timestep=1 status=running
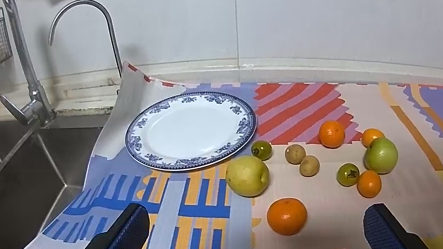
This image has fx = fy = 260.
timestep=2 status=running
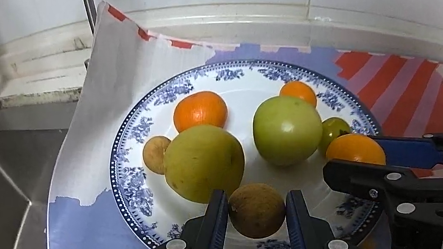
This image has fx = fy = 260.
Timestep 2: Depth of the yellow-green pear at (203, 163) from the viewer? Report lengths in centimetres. 14.1
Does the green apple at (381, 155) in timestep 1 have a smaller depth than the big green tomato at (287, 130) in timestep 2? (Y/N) N
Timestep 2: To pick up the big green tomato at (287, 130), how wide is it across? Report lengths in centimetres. 4.8
